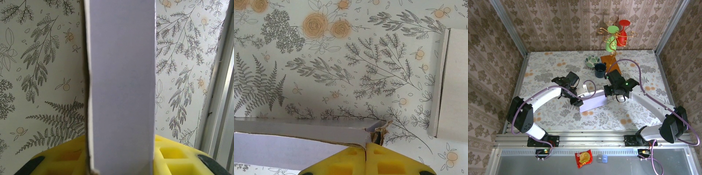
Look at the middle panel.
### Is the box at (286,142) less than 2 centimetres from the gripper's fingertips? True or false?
false

